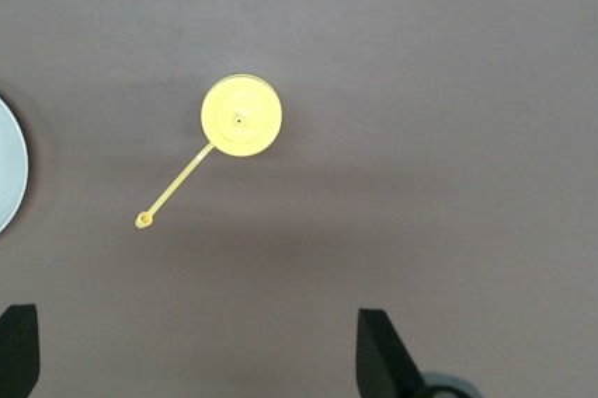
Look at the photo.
[request] The yellow squeeze bottle at pixel 243,114: how far above or below the gripper axis, as the wrist camera sees it in centimeters? Use signs: + is down.
[reply] -3.8
[request] how far ahead along the gripper direction is the yellow squeeze bottle at pixel 243,114
Use centimeters.
[reply] 25.2
[request] how far left or right do the fingers have to go to be in line with the yellow squeeze bottle at pixel 243,114
Use centimeters. Use signs: + is right.
[reply] 1.7
